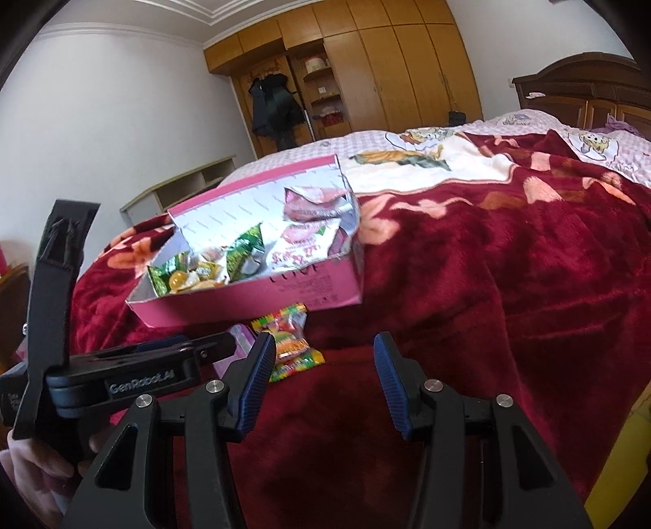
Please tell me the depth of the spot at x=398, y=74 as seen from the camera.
I'd say 202.1 cm.
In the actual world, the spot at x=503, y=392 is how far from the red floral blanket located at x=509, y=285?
About 9.7 cm.
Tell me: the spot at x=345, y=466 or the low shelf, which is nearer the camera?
The spot at x=345, y=466 is nearer the lens.
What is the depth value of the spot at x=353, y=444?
The spot at x=353, y=444 sits about 11.7 cm away.
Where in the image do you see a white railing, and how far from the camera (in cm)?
I can't spot any white railing.
